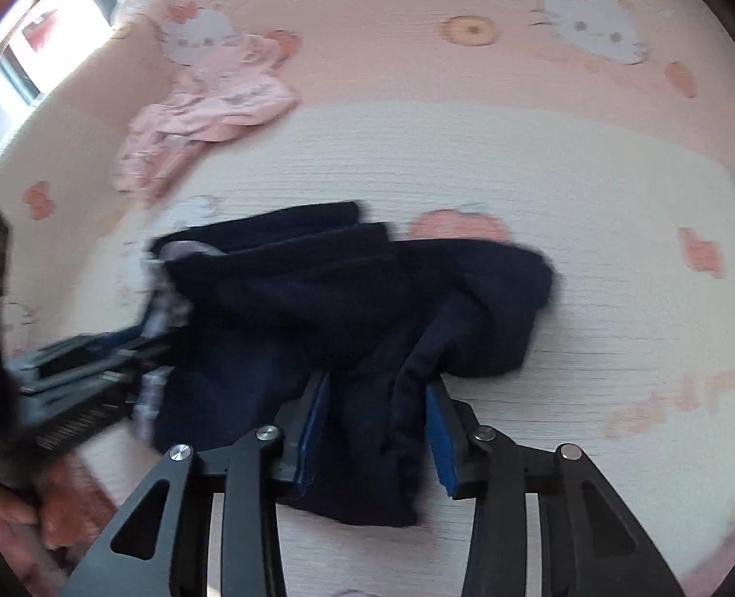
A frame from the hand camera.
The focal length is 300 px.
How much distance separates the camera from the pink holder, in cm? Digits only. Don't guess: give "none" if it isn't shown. none
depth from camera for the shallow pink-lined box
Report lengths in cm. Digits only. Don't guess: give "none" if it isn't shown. none
What's the depth of pixel (239, 458) in this frame, in cm? Digits only. 6.2
How far do you reckon pixel (492, 284) is from pixel (561, 117), in cm? Digits only. 16.8
Pixel (286, 326) vs the pink garment: is the first one nearer the camera? (yes/no)
Don't guess: give "none" if it isn't shown. yes
